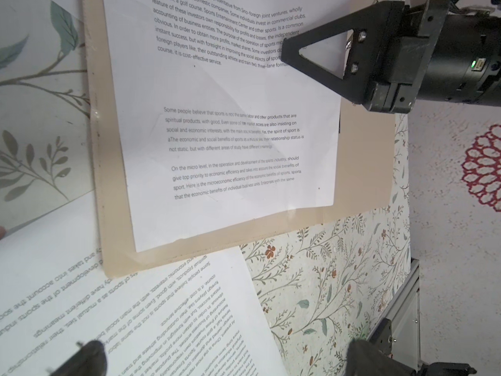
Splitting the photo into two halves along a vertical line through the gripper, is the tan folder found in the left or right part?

right

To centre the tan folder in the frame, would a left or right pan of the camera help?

right

